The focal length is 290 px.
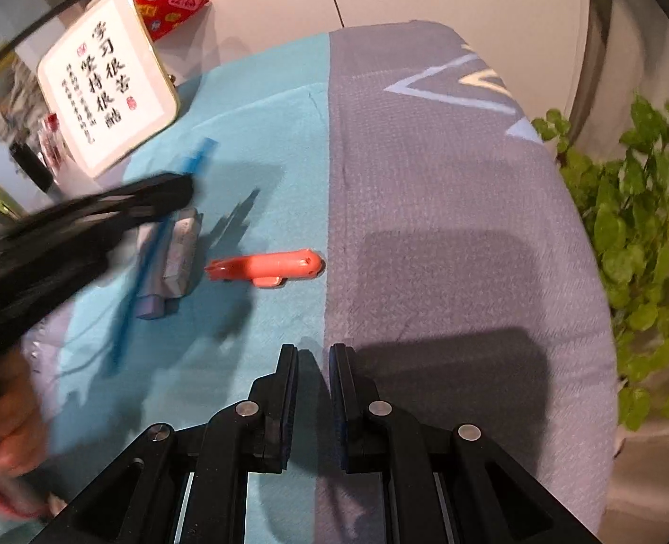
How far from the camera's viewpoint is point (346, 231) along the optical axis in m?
0.157

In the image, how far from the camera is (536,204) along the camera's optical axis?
135mm

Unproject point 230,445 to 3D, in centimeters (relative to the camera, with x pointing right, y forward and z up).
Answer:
(-2.4, 5.8, -4.2)

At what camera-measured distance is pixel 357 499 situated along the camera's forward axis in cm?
9.6

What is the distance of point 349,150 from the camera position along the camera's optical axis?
0.185 metres

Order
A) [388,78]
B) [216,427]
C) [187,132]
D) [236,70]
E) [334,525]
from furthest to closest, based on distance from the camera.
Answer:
[236,70] > [187,132] > [388,78] > [334,525] > [216,427]

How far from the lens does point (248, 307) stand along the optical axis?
15.0 cm

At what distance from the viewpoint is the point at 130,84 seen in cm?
24.1

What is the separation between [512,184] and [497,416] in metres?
0.126

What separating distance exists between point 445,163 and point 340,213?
7.3 cm

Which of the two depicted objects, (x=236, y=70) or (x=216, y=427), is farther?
(x=236, y=70)

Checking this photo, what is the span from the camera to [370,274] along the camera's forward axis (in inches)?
5.61

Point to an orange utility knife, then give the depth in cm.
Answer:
(266, 266), 14.8 cm

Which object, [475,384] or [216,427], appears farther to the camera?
[475,384]

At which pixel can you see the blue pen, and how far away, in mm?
[147,266], 170 mm

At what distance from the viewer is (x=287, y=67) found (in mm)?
275

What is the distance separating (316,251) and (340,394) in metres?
0.085

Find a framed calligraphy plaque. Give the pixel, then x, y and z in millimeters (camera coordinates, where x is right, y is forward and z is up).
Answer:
(110, 81), at (-281, 229, 249)

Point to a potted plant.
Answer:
(640, 219)

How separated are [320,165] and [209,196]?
8.7cm

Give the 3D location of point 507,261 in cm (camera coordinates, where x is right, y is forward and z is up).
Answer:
(8.6, 12.7, 0.6)
